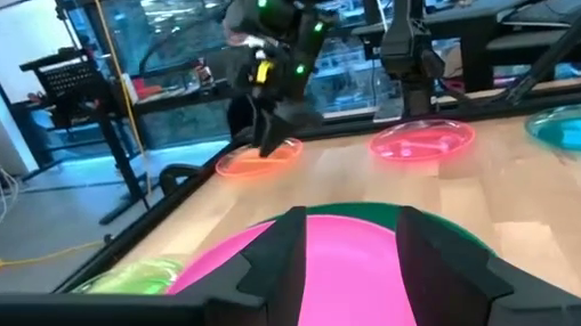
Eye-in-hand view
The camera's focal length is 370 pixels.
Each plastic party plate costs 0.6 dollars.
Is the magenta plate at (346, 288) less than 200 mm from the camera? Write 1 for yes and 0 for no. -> 0
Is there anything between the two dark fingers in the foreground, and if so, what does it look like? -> A bright pink round plate appears between them
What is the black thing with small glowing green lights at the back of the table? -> A robot arm
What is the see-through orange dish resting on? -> It is resting on a light wooden tabletop.
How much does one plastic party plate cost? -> 0.6 dollars
